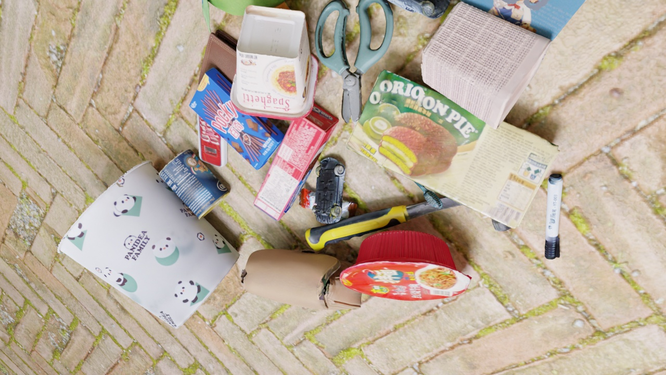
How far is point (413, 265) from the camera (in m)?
0.695
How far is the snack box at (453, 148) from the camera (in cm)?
61.8
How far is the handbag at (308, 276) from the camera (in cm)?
82.9
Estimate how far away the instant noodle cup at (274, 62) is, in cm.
63.6
